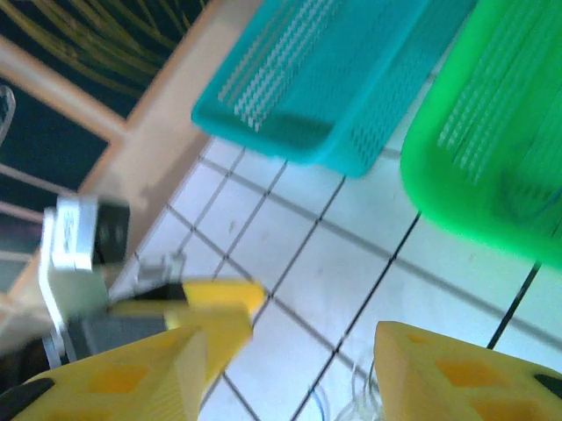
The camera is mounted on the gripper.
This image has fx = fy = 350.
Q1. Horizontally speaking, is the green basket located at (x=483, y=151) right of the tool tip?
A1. Yes

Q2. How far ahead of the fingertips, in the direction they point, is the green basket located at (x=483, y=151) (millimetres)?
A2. Looks like 208 mm.

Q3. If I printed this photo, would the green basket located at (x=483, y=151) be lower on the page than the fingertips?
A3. No.

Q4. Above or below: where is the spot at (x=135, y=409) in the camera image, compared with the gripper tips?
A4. The spot at (x=135, y=409) appears below the gripper tips in the camera image.

